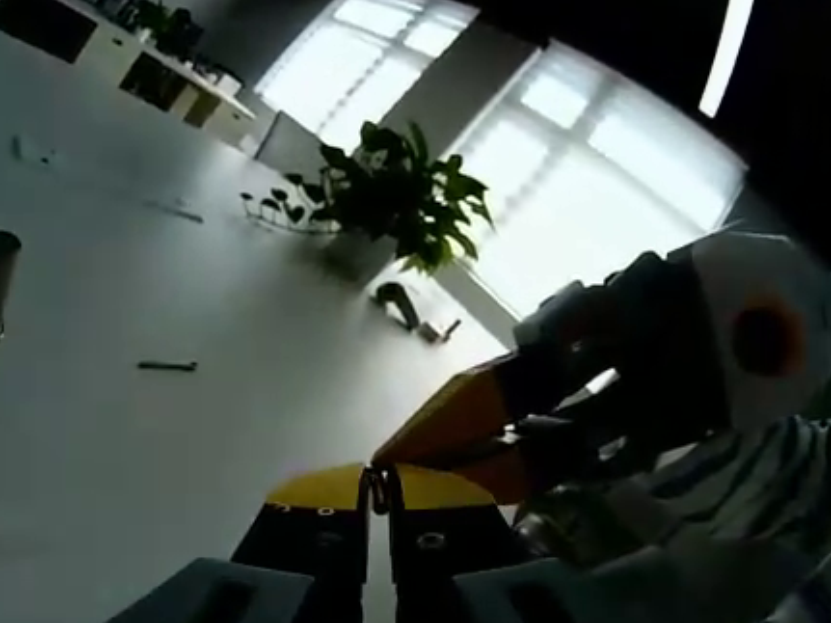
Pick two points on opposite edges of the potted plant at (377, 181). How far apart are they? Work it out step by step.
True span ≈ 27.7 cm
Edges: (349, 250), (398, 133)
Span in pixels = √((398 − 349)² + (250 − 133)²) = 127 px
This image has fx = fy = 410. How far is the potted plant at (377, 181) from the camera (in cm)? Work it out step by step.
Depth = focal length × true span ÷ span in pixels = 410 × 27.7 ÷ 127 = 89.4 cm
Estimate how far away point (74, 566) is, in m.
0.112
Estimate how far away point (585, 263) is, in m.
2.238
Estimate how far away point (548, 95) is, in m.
2.472
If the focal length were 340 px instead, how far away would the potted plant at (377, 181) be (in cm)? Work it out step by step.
Depth = focal length × true span ÷ span in pixels = 340 × 27.7 ÷ 127 = 74.2 cm
